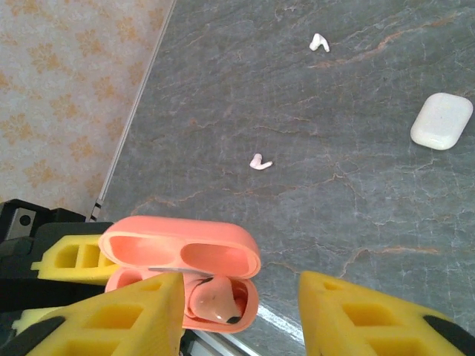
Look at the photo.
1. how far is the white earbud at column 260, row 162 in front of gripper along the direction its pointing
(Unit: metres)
I'd say 0.319m.
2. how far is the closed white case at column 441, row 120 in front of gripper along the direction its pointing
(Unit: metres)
I'd say 0.228m.
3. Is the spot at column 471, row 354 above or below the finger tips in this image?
The spot at column 471, row 354 appears below the finger tips in the image.
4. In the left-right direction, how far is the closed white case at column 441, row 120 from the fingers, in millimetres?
Probably 211mm right.
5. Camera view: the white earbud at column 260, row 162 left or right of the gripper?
That's right.
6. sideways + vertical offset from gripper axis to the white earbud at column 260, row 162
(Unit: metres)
It's 0.028m right and 0.094m down in the gripper's frame.
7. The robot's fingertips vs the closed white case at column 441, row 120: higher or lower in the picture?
In the picture, the robot's fingertips appear lower than the closed white case at column 441, row 120.
